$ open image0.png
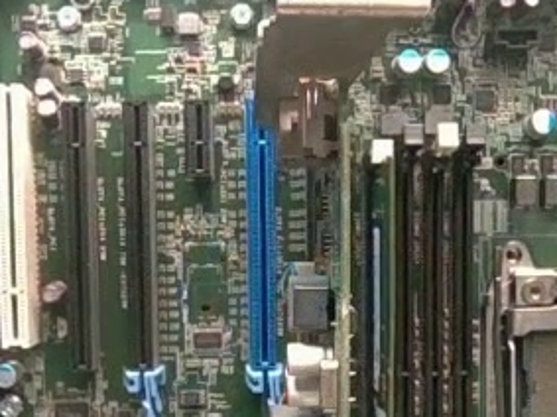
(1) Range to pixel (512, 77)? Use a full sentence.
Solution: The estimated depth of pixel (512, 77) from the camera is 0.273 m.
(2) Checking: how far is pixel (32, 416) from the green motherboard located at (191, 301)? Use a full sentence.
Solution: The real-world distance between pixel (32, 416) and the green motherboard located at (191, 301) is approximately 0.068 m.
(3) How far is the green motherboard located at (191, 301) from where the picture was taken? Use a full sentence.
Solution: The camera sees the green motherboard located at (191, 301) at a depth of 0.265 m.
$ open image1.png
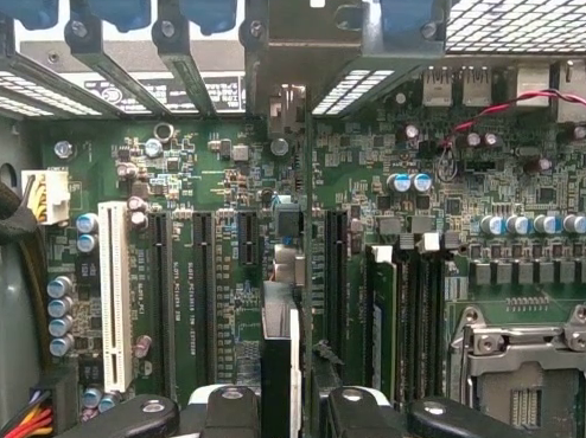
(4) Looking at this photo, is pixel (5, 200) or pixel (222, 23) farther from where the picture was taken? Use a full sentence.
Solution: Comparing pixel (222, 23) and pixel (5, 200), the more distant object is pixel (5, 200).
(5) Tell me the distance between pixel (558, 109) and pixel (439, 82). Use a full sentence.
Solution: The distance of pixel (558, 109) from pixel (439, 82) is about 0.049 m.
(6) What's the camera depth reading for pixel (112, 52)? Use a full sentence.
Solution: Pixel (112, 52) appears at a camera distance of 0.112 m.
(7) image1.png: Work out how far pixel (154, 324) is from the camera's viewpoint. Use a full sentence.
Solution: The camera's distance to pixel (154, 324) comes out to 0.217 m.
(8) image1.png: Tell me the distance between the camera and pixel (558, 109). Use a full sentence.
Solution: In camera coordinates, pixel (558, 109) has a depth of 0.199 m.
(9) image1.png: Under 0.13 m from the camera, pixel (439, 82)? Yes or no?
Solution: No.
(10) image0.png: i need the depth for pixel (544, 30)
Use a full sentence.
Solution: From where the picture was taken, pixel (544, 30) is about 0.274 m away.
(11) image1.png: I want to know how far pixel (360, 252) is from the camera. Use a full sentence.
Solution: The distance between the lens and pixel (360, 252) is 0.225 m.
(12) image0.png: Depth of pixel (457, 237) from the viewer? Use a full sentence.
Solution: By my estimate, pixel (457, 237) is 0.265 m from the camera.
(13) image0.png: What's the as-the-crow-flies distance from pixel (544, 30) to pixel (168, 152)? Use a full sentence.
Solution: In the real scene, pixel (544, 30) and pixel (168, 152) are separated by 0.135 m, point to point.
